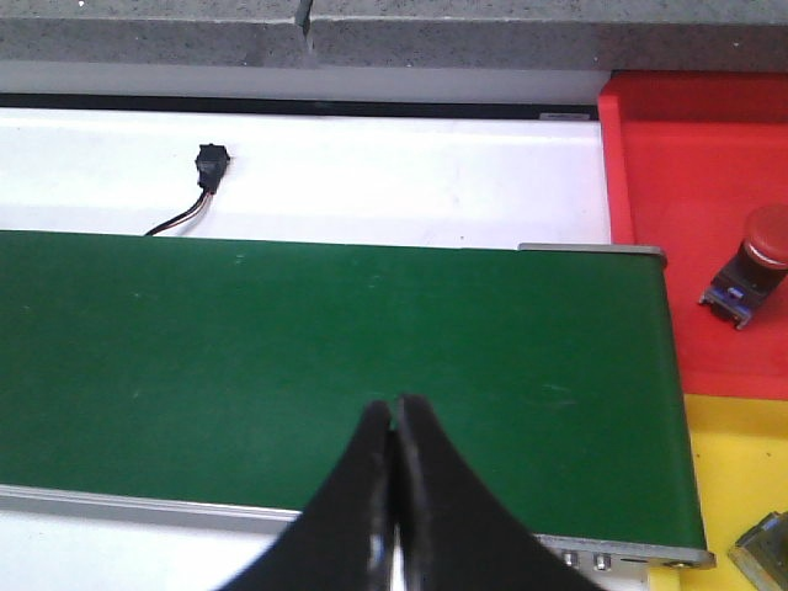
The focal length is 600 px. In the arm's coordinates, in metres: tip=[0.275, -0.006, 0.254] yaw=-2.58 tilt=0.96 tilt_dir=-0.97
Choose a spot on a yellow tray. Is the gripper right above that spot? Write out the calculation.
Yellow tray: at (740, 434)
Going straight down, the gripper lands at: (432, 587)
Gap right in the picture: about 0.172 m
Gap up in the picture: about 0.081 m
Picture right, in the arm's axes = (cos(yaw), sin(yaw)) = (cos(-2.58), sin(-2.58)) = (-0.846, -0.533)
Picture up, in the arm's axes = (-sin(yaw), cos(yaw)) = (0.533, -0.846)
Move = gap right * picture right + gap up * picture up = 0.172 * (-0.846, -0.533) + 0.081 * (0.533, -0.846) = (-0.102, -0.160) m
Target = tip + move = (0.275, -0.006) + (-0.102, -0.160) = (0.173, -0.166) m
Distance to move = sqrt((-0.102)^2 + (-0.160)^2) = 0.190 m
Lined up (within 0.02 m)? 0.190 >= 0.02, so no
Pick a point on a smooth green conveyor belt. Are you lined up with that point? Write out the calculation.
Smooth green conveyor belt: at (176, 368)
Going straight down, the gripper lands at: (432, 587)
Gap right in the picture: about -0.127 m
Gap up in the picture: about 0.104 m
Picture right, in the arm's axes = (cos(yaw), sin(yaw)) = (cos(-2.58), sin(-2.58)) = (-0.846, -0.533)
Picture up, in the arm's axes = (-sin(yaw), cos(yaw)) = (0.533, -0.846)
Move = gap right * picture right + gap up * picture up = -0.127 * (-0.846, -0.533) + 0.104 * (0.533, -0.846) = (0.163, -0.020) m
Target = tip + move = (0.275, -0.006) + (0.163, -0.020) = (0.438, -0.026) m
Distance to move = sqrt(0.163^2 + (-0.020)^2) = 0.164 m
Lined up (within 0.02 m)? 0.164 >= 0.02, so no
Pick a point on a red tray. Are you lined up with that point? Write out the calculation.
Red tray: at (696, 142)
Going straight down, the gripper lands at: (432, 587)
Gap right in the picture: about 0.210 m
Gap up in the picture: about 0.302 m
Picture right, in the arm's axes = (cos(yaw), sin(yaw)) = (cos(-2.58), sin(-2.58)) = (-0.846, -0.533)
Picture up, in the arm's axes = (-sin(yaw), cos(yaw)) = (0.533, -0.846)
Move = gap right * picture right + gap up * picture up = 0.210 * (-0.846, -0.533) + 0.302 * (0.533, -0.846) = (-0.017, -0.367) m
Target = tip + move = (0.275, -0.006) + (-0.017, -0.367) = (0.258, -0.373) m
Distance to move = sqrt((-0.017)^2 + (-0.367)^2) = 0.367 m
Lined up (within 0.02 m)? 0.367 >= 0.02, so no
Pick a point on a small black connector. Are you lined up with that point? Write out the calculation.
Small black connector: at (212, 160)
Going straight down, the gripper lands at: (432, 587)
Gap right in the picture: about -0.154 m
Gap up in the picture: about 0.304 m
Picture right, in the arm's axes = (cos(yaw), sin(yaw)) = (cos(-2.58), sin(-2.58)) = (-0.846, -0.533)
Picture up, in the arm's axes = (-sin(yaw), cos(yaw)) = (0.533, -0.846)
Move = gap right * picture right + gap up * picture up = -0.154 * (-0.846, -0.533) + 0.304 * (0.533, -0.846) = (0.292, -0.175) m
Target = tip + move = (0.275, -0.006) + (0.292, -0.175) = (0.567, -0.181) m
Distance to move = sqrt(0.292^2 + (-0.175)^2) = 0.340 m
Lined up (within 0.02 m)? 0.340 >= 0.02, so no
